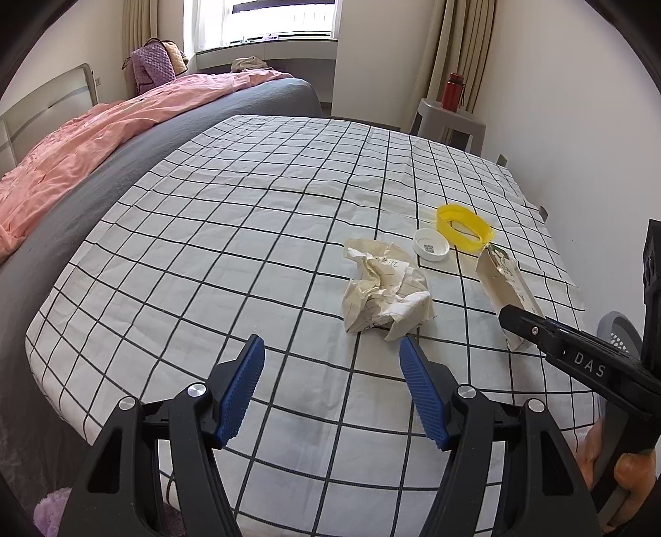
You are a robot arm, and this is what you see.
Report the depth value at the spot at 417,321. Answer in a sentence.

The spot at 417,321 has a depth from the camera of 16cm.

Which lies at a shorter distance from the camera: the crumpled paper @ 384,289 or the white cap @ 431,250? Answer in a sentence.

Looking at the crumpled paper @ 384,289 and the white cap @ 431,250, what sits nearer the lens is the crumpled paper.

distance the crumpled paper @ 384,289 and the white cap @ 431,250
Answer in a sentence.

Between the crumpled paper @ 384,289 and the white cap @ 431,250, the distance is 11cm.

Which has the lower depth value, the spot at 159,259 or the spot at 166,180? Answer in a sentence.

Of the spot at 159,259 and the spot at 166,180, the lower depth value goes to the spot at 159,259.

Give the depth of the spot at 159,133 relative to the camera. Answer in a sentence.

The z-distance from the camera to the spot at 159,133 is 37cm.

For this image, determine the depth of the spot at 393,364. Answer in a sentence.

Measured from the camera, the spot at 393,364 is 17cm away.

Kindly provide the distance between the spot at 159,259 and the spot at 162,148. Answer in a sentence.

distance from the spot at 159,259 to the spot at 162,148 is roughly 30cm

Q: distance between the spot at 145,255 and the spot at 166,180? Answer in a sentence.

The spot at 166,180 lies at a distance from the spot at 145,255 of about 16cm.

